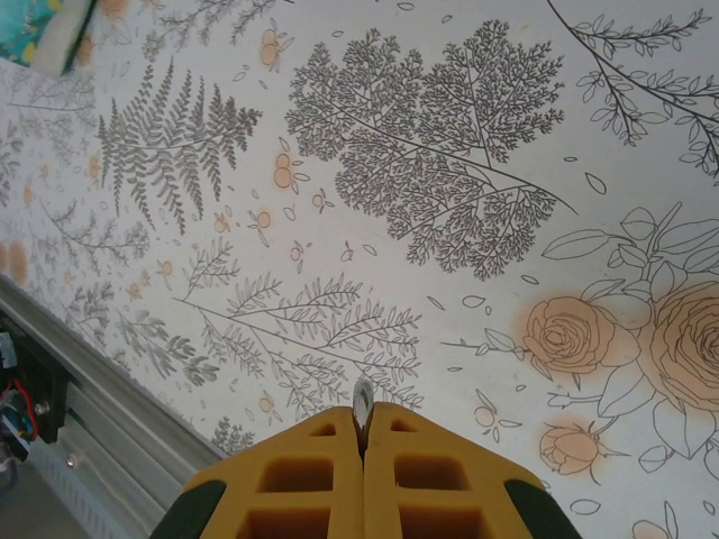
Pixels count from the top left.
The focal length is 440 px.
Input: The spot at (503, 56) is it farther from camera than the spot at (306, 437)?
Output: Yep
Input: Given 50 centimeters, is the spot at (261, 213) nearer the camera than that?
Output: Yep
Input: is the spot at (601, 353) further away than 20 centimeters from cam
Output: Nope
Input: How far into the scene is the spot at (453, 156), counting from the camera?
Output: 16.6 centimeters
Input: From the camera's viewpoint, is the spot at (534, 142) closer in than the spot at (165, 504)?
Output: Yep
